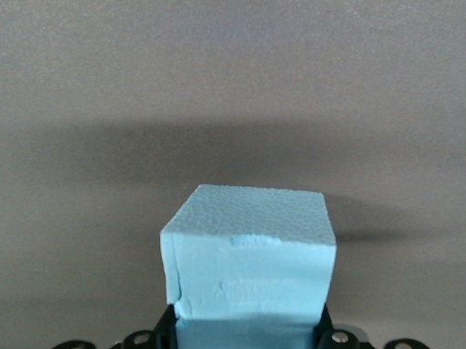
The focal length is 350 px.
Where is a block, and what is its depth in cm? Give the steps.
Position in the image: (247, 253)
Edge pixels: (167, 281), (326, 292)
Span in the image = √((326 - 167)² + (292 - 281)²) = 159 px
Actual span ≈ 5.5 cm
Distance from the camera = focal length × actual span / span in the image = 350 × 5.5 / 159 = 12.1 cm
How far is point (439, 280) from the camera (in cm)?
17.3
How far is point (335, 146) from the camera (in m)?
0.15
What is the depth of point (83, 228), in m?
0.18
